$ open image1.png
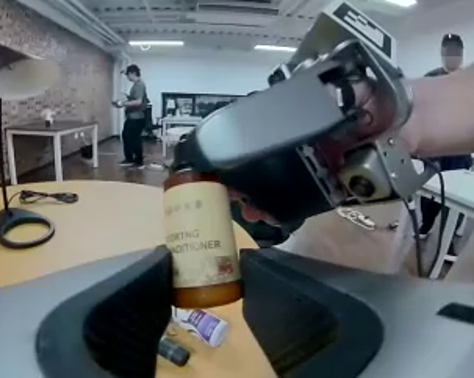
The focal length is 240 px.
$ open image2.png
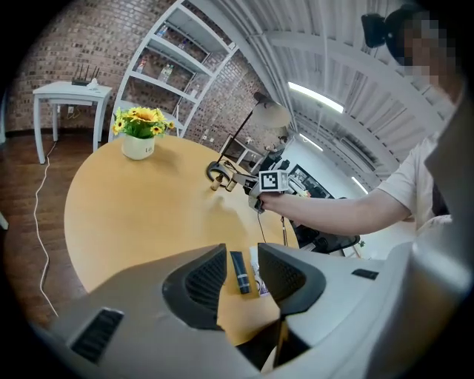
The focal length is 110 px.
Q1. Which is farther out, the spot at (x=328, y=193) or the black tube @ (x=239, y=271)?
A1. The spot at (x=328, y=193)

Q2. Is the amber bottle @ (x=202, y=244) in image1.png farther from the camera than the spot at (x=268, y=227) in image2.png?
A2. No

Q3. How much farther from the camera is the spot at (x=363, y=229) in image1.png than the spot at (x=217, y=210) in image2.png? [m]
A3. 1.97 meters

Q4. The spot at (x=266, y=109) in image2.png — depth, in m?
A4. 0.36 meters

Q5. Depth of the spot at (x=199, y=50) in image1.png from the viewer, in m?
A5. 4.67 meters

